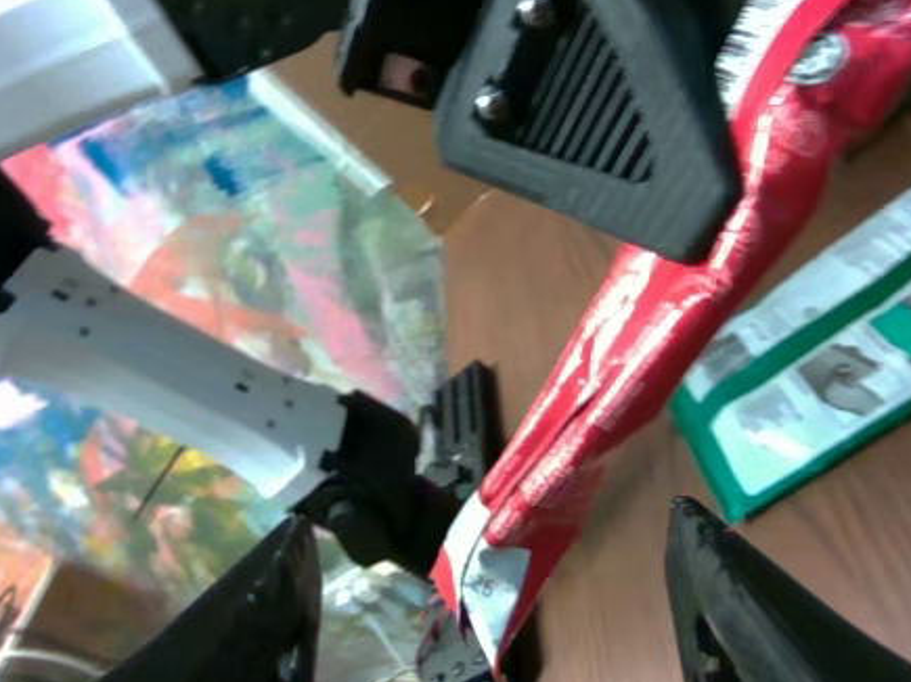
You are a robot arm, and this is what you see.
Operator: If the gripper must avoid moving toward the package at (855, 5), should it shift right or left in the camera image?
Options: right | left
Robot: left
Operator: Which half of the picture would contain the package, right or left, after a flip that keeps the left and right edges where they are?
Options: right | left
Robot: right
